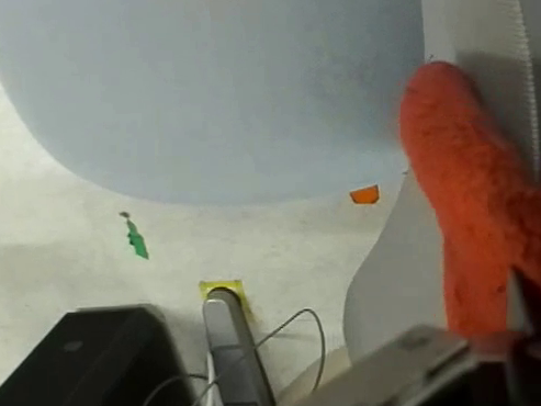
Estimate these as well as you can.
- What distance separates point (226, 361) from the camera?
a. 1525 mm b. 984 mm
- a
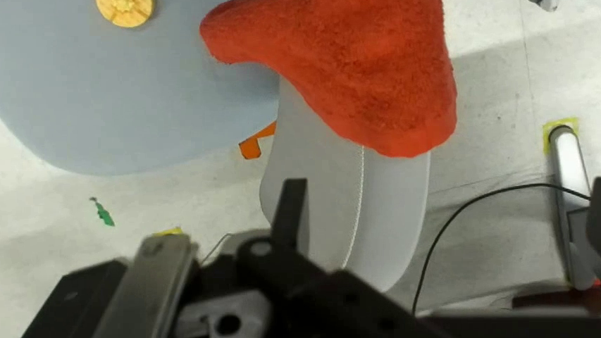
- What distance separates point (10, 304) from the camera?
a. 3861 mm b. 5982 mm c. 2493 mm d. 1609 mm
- d
